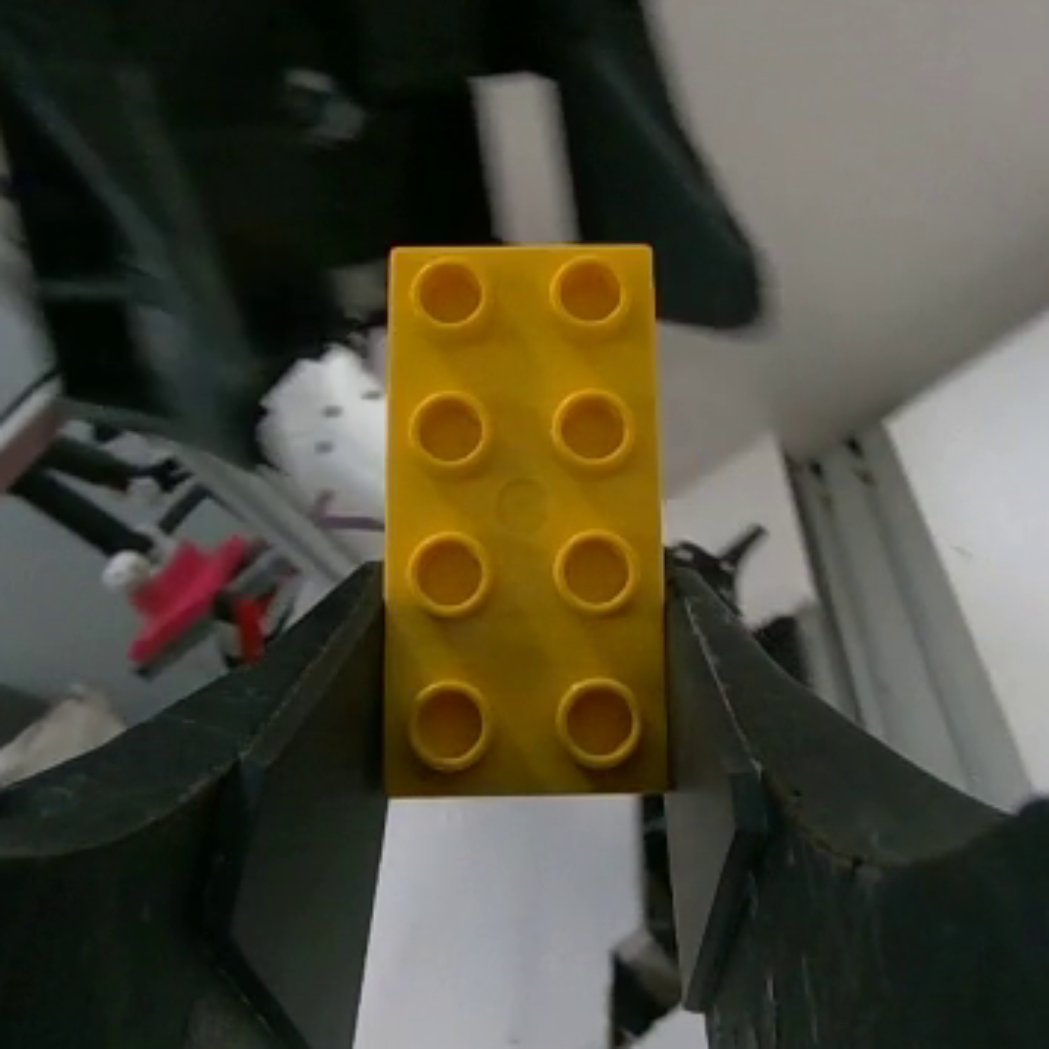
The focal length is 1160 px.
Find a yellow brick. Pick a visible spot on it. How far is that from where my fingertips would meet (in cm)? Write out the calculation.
Where the fingertips would meet: at (529, 592), depth ≈ 14.9 cm
Yellow brick: at (527, 674), depth ≈ 12.5 cm
Forward = object depth - fingertip depth = 12.5 - 14.9 = -2.4 cm
Right of the fingertips ≈ 0.1 cm
Down from the fingertips ≈ 0.6 cm
Total distance = √(forward² + right² + down²) = √((-2.4)² + 0.1² + 0.6²) = 2.5 cm
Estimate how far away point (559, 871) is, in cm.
61.9
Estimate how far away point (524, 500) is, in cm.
12.9
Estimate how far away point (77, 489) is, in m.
1.458
